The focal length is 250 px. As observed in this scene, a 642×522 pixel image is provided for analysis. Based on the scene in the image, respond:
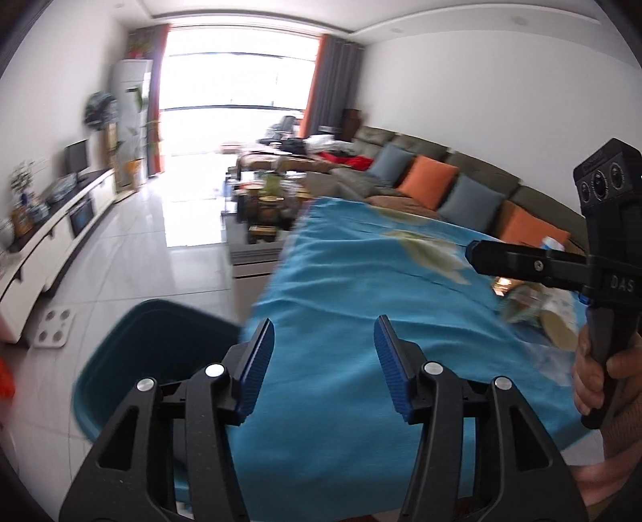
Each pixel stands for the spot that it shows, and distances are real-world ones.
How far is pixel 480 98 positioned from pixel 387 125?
1399 millimetres

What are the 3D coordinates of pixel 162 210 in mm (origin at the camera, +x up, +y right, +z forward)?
(458, -1522, 1952)

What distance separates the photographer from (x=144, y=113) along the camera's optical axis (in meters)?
2.051

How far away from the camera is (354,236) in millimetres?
358

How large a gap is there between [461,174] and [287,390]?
1958mm

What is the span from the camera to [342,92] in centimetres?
316.1

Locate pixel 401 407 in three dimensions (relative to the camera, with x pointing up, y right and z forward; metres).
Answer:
(-0.050, 0.027, 0.070)

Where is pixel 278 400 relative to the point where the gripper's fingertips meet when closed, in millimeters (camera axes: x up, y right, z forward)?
(-59, -29, 13)

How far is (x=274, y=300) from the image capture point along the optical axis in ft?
0.774

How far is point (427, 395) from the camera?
66 millimetres

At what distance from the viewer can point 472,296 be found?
11.32 inches

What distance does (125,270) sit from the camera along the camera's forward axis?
46.72 inches

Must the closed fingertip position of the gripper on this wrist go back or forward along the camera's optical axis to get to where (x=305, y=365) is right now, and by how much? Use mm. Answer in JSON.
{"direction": "forward", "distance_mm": 41}

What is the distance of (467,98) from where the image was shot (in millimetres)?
1663

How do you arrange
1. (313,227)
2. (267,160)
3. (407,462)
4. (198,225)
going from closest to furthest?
(407,462), (313,227), (198,225), (267,160)

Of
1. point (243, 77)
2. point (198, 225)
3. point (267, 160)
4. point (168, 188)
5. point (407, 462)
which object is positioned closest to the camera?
point (407, 462)

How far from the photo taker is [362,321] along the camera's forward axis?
0.221m

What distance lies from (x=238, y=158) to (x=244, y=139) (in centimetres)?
331.6

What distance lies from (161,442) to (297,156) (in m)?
2.715

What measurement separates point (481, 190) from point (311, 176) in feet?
3.897

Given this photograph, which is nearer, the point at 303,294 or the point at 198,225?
the point at 303,294

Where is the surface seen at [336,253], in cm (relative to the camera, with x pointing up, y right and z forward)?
(0.6, 1.7, 30.6)

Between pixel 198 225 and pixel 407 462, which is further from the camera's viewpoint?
pixel 198 225

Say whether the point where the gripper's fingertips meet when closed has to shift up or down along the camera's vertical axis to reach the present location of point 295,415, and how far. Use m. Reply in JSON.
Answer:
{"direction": "down", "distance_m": 0.065}

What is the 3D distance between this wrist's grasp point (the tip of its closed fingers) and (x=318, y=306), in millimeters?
95

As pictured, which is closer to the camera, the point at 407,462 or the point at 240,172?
the point at 407,462

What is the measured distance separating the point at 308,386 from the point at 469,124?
2.459 meters
